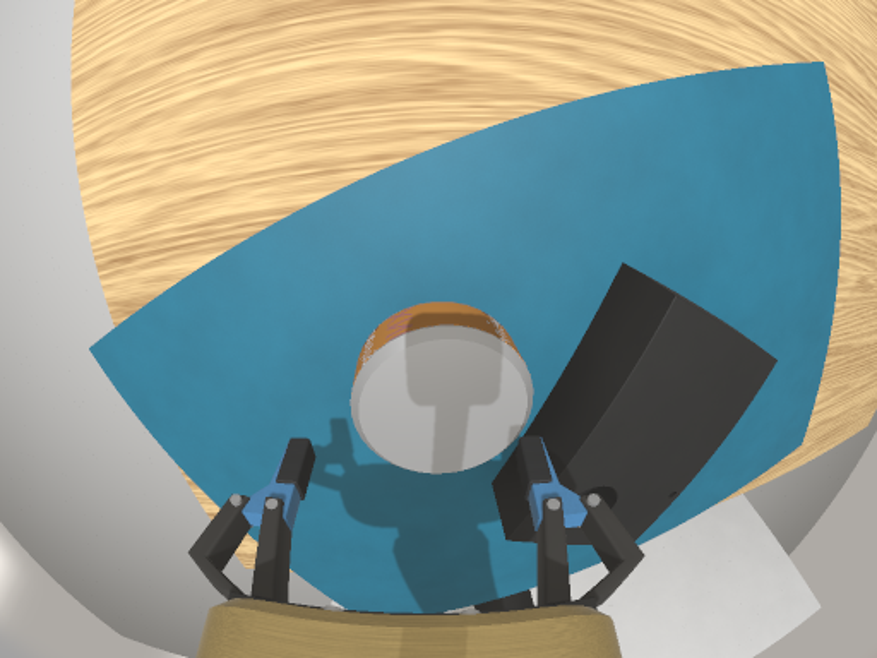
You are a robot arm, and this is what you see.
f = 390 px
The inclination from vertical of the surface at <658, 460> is 90 deg.
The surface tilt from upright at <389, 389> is 90 deg.
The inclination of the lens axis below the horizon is 64 deg.
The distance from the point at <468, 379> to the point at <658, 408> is 9.7 centimeters.
